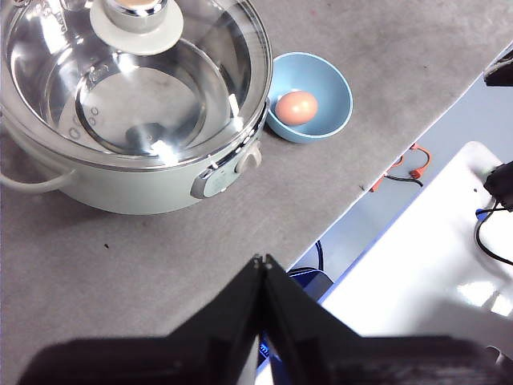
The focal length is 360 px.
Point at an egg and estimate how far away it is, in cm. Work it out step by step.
Position in the image: (296, 108)
Opposite edges: (275, 108), (317, 108)
Size in pixels = 317 − 275 = 42 px
Real size ≈ 5.5 cm
Distance = focal length × real size / size in pixels = 360 × 5.5 / 42 = 47.1 cm
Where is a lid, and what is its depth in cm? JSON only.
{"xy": [136, 84], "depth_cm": 41.8}
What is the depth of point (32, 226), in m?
0.380
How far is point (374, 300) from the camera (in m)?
0.434
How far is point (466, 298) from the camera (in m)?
0.463
